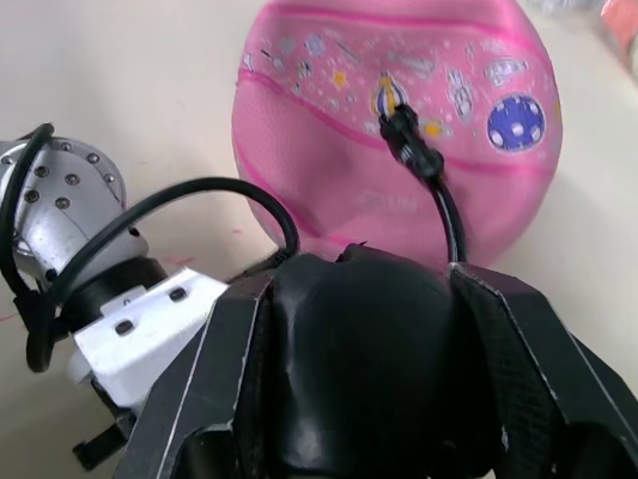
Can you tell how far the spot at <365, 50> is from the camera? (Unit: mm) 247
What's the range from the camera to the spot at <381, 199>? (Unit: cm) 24.8
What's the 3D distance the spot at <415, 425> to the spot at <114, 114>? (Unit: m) 0.393
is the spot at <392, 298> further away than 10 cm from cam No.
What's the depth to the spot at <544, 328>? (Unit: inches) 2.6
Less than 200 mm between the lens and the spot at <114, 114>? No.
